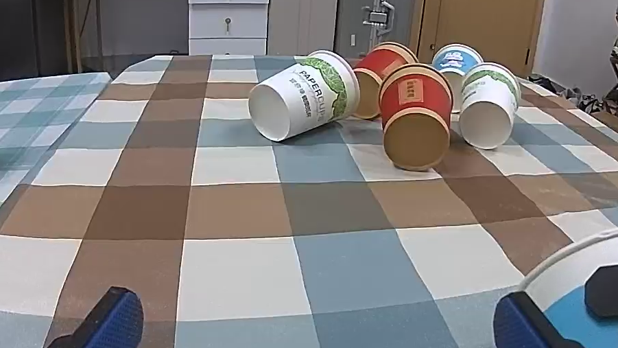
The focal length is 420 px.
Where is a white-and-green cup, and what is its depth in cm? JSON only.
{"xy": [314, 93], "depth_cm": 40.9}
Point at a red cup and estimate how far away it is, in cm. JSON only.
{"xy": [417, 96], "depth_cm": 37.6}
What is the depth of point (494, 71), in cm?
46.6
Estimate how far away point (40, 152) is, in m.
0.51
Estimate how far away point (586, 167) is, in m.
0.43
